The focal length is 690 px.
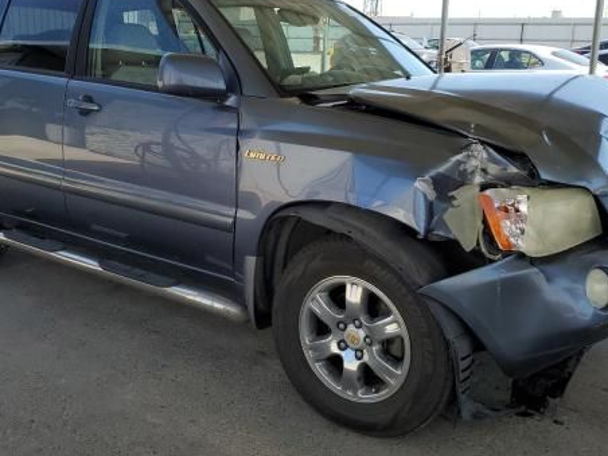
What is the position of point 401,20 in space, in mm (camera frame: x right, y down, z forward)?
(5998, -12739, 41835)

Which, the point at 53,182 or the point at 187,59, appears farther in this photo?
the point at 53,182

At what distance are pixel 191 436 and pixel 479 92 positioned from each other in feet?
6.21

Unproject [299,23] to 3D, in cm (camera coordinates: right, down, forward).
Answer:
(-3, -115, 381)

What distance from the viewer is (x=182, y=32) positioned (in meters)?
3.38

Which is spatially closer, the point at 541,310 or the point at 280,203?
the point at 541,310

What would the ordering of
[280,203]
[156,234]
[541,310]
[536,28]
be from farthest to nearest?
[536,28] → [156,234] → [280,203] → [541,310]

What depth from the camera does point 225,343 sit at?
12.4ft

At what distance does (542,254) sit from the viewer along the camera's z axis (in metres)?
2.46

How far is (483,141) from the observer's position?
2571 mm

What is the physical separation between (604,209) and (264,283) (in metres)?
1.47

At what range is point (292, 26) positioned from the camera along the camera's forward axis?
373 cm

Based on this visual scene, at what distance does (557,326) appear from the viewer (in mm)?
2452

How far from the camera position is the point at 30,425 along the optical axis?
2.93m

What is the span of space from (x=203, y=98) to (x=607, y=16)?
153 feet

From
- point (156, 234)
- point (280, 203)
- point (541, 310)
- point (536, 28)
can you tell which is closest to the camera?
point (541, 310)

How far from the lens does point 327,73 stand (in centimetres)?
356

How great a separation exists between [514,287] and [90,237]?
8.03ft

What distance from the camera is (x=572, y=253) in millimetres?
2528

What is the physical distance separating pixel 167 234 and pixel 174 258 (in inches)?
5.6

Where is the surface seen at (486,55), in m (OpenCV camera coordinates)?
(3.79, -3.58, 14.18)

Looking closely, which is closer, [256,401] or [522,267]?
[522,267]

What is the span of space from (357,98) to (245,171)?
0.59m
